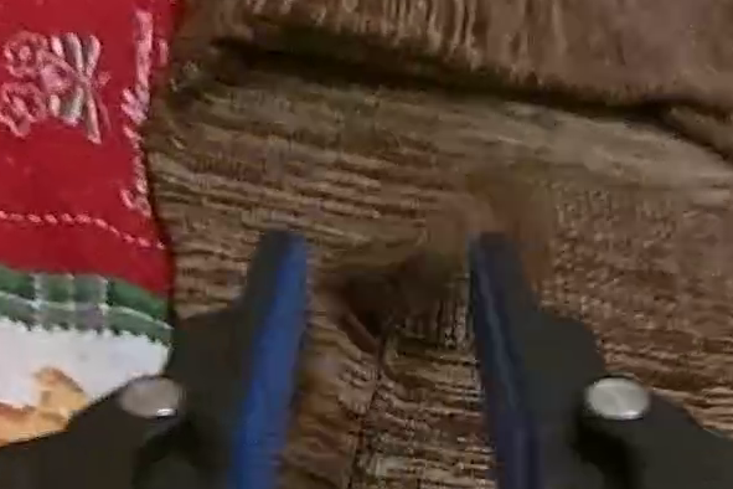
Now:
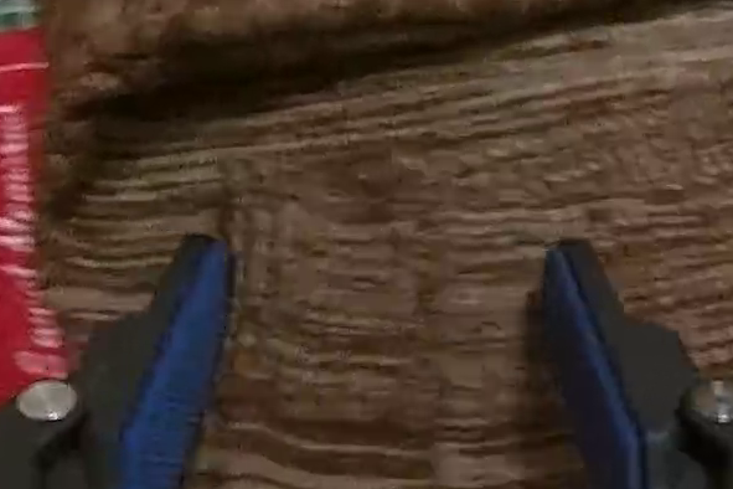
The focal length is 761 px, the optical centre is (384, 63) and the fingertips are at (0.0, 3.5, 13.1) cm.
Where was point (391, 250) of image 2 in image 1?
[382, 205]
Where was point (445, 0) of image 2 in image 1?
[466, 57]
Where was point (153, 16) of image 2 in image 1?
out of view
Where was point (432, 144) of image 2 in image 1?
[427, 149]
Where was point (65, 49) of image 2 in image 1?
out of view
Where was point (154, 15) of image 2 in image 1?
out of view
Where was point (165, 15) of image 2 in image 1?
out of view
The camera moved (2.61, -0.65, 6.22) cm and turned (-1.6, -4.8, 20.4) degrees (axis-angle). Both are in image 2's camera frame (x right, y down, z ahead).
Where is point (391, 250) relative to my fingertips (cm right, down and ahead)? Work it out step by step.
Match in image 1: (382, 205)
Lens distortion: small
Corrected for the turn = (382, 205) rotated by (1.6, 4.8, -20.4) degrees = (490, 165)
Parallax in x = 490 - 391 = 99 px
Pixels from centre = 490 - 384 = 106 px
Depth = (focal length · move right - pixels from centre · move ahead) / parallax = (761 · 2.61 - 106 · 6.22) / 99 = (1986.21 - 659.32) / 99 = 1326.89 / 99 = 13.4 cm
Right of the camera = (x - centre x) · depth / focal length = (391 - 384) · 13.4 / 761 = 0.1 cm
Down from the camera = (y - centre y) · depth / focal length = (250 - 63) · 13.4 / 761 = 3.3 cm
Offset = (right, down, depth) - fingertips = (0.1, 3.3, 13.4) - (0.0, 3.5, 13.1) = (0.1, -0.2, 0.3) cm
Is that point where the fingertips would close? yes
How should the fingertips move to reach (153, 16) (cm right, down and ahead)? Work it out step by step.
Match in image 1: out of view, so can't triangulate
Depth by eye ≈ 14.3 cm
Right of the camera ≈ -4.5 cm
Down from the camera ≈ -0.9 cm
Offset = (right, down, depth) - fingertips = (-4.5, -0.9, 14.3) - (0.0, 3.5, 13.1) = (-4.5, -4.4, 1.2) cm
Is that point where the fingertips would close? no
